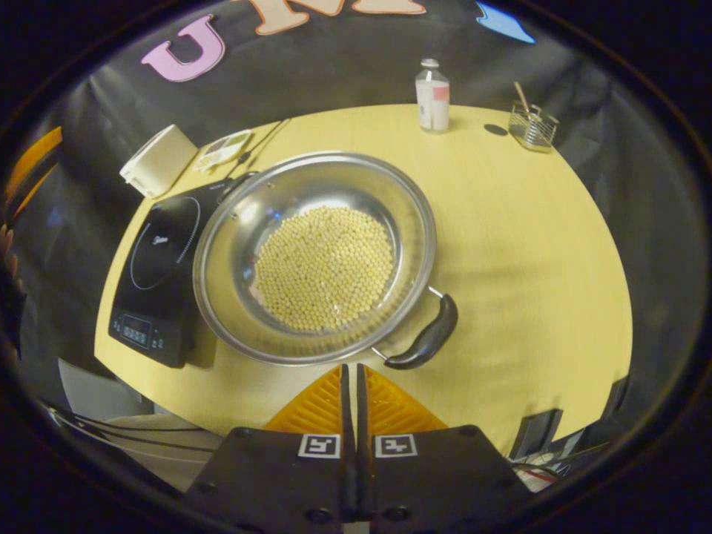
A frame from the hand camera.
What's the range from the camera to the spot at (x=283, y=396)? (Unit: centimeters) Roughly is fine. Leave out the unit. 22
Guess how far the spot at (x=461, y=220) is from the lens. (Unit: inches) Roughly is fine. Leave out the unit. 11
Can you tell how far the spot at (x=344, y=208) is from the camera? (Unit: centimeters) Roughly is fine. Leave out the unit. 31
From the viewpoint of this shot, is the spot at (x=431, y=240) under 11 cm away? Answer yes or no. no
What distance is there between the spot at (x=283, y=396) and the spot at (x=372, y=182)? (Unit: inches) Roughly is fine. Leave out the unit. 12
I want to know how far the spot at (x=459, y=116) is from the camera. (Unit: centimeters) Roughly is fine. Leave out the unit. 41
